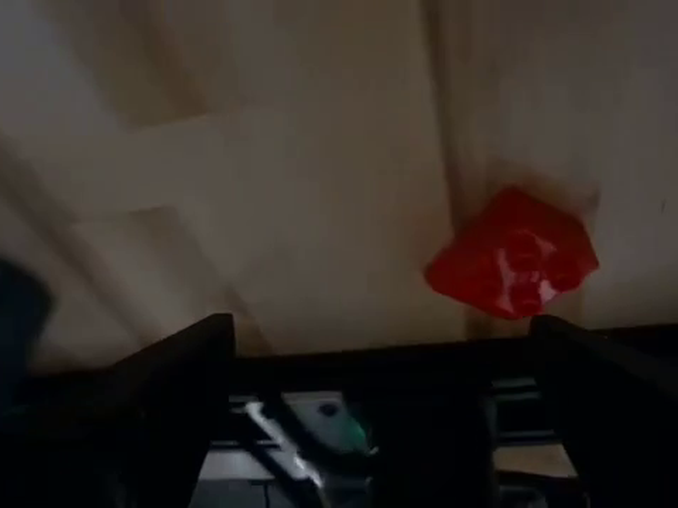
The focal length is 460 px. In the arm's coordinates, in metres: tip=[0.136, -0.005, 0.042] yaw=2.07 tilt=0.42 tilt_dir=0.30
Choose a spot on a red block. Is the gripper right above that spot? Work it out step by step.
Red block: at (512, 251)
Going straight down, the gripper lands at: (391, 201)
Offset right in the image ≈ 0.037 m
Offset up in the image ≈ -0.004 m
Image right, in the arm's axes = (cos(yaw), sin(yaw)) = (cos(2.07), sin(2.07)) = (-0.479, 0.878)
Image up, in the arm's axes = (-sin(yaw), cos(yaw)) = (-0.878, -0.479)
Move = offset right × image right + offset up × image up = 0.037 × (-0.479, 0.878) + (-0.004) × (-0.878, -0.479) = (-0.014, 0.034) m
Goal = tip + move = (0.136, -0.005) + (-0.014, 0.034) = (0.122, 0.029) m
Length of the move = √((-0.014)² + 0.034²) = 0.037 m
Lined up (within 0.02 m)? 0.037 ≥ 0.02, so no
